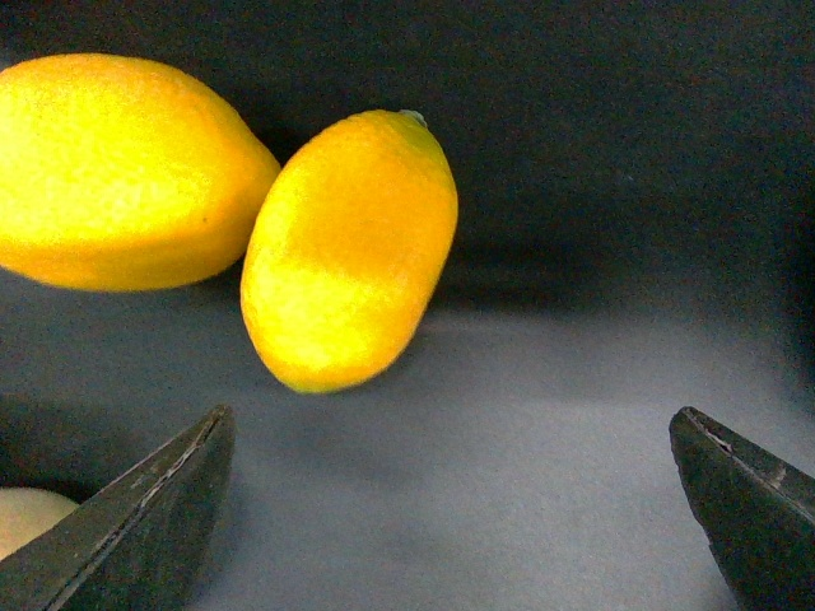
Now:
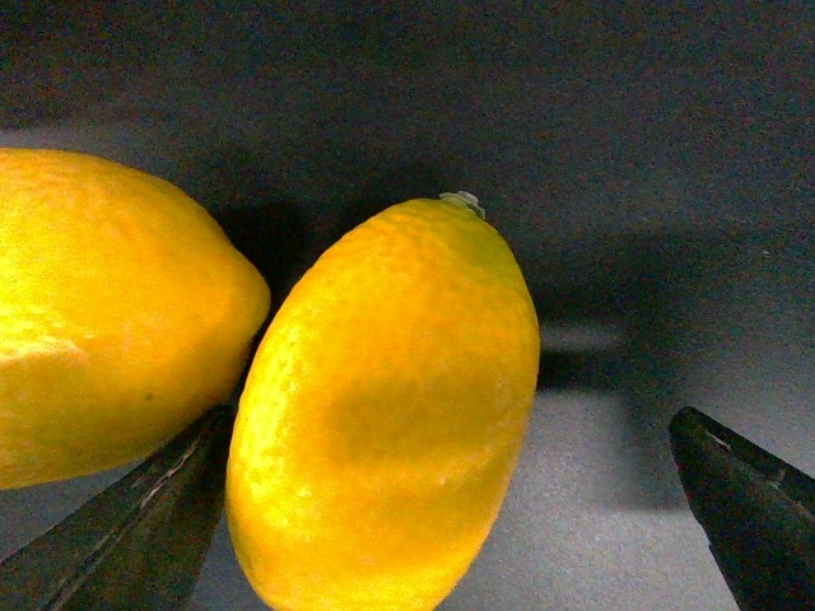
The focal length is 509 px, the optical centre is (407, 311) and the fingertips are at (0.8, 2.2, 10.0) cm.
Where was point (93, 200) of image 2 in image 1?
[181, 91]
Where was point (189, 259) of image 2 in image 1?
[236, 138]
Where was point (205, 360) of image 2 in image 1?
[241, 204]
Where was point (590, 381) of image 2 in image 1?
[520, 301]
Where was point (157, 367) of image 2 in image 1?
[212, 201]
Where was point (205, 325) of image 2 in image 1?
[243, 181]
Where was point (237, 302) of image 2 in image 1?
[262, 172]
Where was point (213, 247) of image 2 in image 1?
[250, 136]
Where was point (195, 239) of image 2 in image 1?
[240, 128]
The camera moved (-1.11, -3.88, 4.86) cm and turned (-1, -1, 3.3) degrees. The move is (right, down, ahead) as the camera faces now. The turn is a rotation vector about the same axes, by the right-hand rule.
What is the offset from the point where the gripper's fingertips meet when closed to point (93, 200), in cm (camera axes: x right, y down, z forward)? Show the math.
Match in image 1: (181, 91)
Lens distortion: small
Corrected for the turn = (181, 91) rotated by (1, 1, -3.3) degrees = (177, 95)
Shift in y = 95 - 200 = -105 px
Pixels from centre = 95 - 311 = -216 px
Depth = (focal length * move down - pixels from centre * move ahead) / shift = (509 * (-3.88) - (-216) * 4.86) / (-105) = (-1974.92 - (-1049.76)) / (-105) = -925.16 / (-105) = 8.8 cm
Right of the camera = (x - centre x) * depth / focal length = (93 - 407) * 8.8 / 509 = -5.4 cm
Down from the camera = (y - centre y) * depth / focal length = (200 - 311) * 8.8 / 509 = -1.9 cm
Offset = (right, down, depth) - fingertips = (-5.4, -1.9, 8.8) - (0.8, 2.2, 10.0) = (-6.2, -4.1, -1.2) cm
Between the fingers? no
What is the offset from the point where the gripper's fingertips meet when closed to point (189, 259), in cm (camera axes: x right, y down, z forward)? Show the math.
Match in image 1: (236, 138)
Lens distortion: small
Corrected for the turn = (236, 138) rotated by (1, 1, -3.3) degrees = (235, 139)
Shift in y = 139 - 259 = -120 px
Pixels from centre = 139 - 311 = -172 px
Depth = (focal length * move down - pixels from centre * move ahead) / shift = (509 * (-3.88) - (-172) * 4.86) / (-120) = (-1974.92 - (-835.92)) / (-120) = -1139 / (-120) = 9.5 cm
Right of the camera = (x - centre x) * depth / focal length = (189 - 407) * 9.5 / 509 = -4.1 cm
Down from the camera = (y - centre y) * depth / focal length = (259 - 311) * 9.5 / 509 = -1.0 cm
Offset = (right, down, depth) - fingertips = (-4.1, -1.0, 9.5) - (0.8, 2.2, 10.0) = (-4.9, -3.2, -0.5) cm
Between the fingers? no
